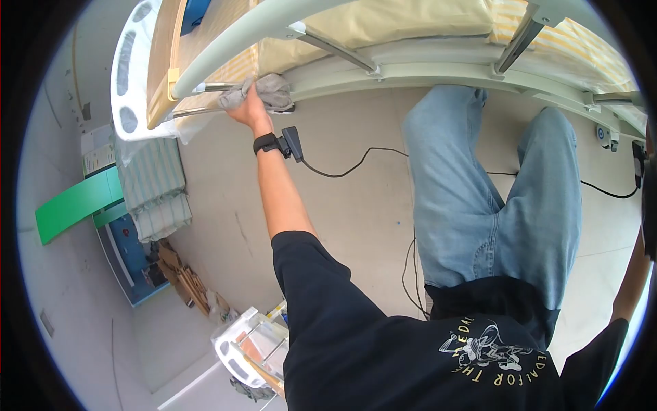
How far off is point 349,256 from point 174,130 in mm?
1189

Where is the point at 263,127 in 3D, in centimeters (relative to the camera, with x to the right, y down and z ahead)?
(-13.9, -15.2, 35.4)

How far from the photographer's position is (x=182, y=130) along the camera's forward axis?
28.54 inches

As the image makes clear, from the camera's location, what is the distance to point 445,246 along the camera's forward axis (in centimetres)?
35.2

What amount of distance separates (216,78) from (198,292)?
510.2 centimetres

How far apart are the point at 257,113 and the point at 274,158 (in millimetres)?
108

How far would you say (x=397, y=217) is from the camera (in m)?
0.943

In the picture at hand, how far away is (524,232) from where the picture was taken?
258mm

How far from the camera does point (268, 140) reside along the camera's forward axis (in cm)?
34.0

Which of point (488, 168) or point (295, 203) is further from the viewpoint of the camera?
point (488, 168)

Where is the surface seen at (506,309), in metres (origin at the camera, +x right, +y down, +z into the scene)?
(0.312, 0.187, 0.263)

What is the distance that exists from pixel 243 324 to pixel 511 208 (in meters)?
1.658

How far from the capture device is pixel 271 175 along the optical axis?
0.323 metres

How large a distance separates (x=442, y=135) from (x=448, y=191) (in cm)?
10.2

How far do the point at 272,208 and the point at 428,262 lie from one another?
31.7cm

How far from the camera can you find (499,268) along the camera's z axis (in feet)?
1.010

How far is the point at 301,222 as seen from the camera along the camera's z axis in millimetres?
308

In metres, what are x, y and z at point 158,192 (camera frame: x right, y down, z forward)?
(-2.303, -0.203, 1.949)

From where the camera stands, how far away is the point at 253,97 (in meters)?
0.350
